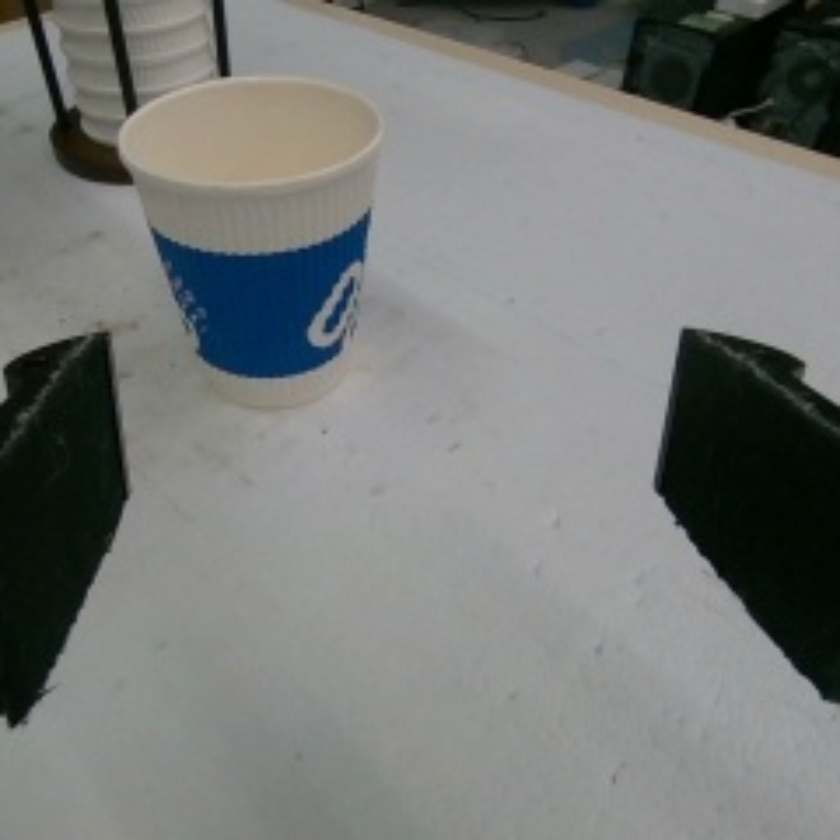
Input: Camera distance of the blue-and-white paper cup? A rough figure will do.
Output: 0.26 metres.
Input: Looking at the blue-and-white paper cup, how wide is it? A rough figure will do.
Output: 0.06 metres.
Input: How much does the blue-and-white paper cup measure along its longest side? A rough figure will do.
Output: 0.11 metres.
